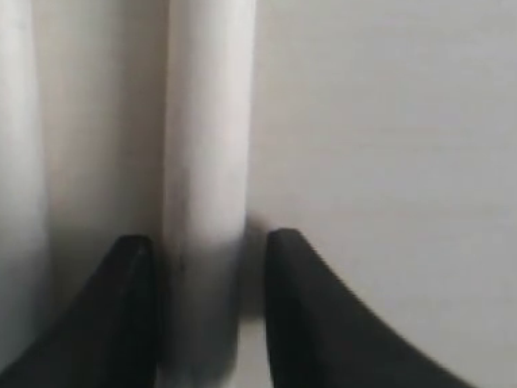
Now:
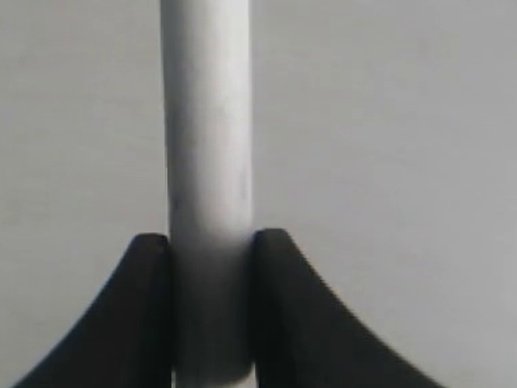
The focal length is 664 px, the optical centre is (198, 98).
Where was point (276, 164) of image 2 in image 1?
[470, 310]
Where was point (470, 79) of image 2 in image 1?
out of view
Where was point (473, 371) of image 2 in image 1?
out of view
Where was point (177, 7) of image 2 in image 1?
moved
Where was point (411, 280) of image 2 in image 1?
out of view
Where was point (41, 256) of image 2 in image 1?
out of view
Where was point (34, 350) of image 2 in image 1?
out of view
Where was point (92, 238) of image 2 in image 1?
out of view
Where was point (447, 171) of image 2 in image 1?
out of view
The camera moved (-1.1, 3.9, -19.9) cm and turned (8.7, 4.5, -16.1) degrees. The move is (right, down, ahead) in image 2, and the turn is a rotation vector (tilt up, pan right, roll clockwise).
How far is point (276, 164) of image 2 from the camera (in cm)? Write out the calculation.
In image 1: (470, 310)
Lens distortion: small
Without the rotation = (470, 310) rotated by (-8.7, -4.5, 16.1) degrees = (342, 484)
Shift in y = 484 - 164 = 320 px
Pixels from centre = 484 - 98 = 386 px
Depth = (focal length · move down - pixels from centre · move ahead) / shift = (664 · 3.9 - 386 · (-19.9)) / 320 = (2589.6 - (-7681.4)) / 320 = 10271 / 320 = 32.1 cm
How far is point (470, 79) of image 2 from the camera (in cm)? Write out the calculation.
In image 1: out of view, so can't triangulate
Estimated depth ≈ 32.1 cm
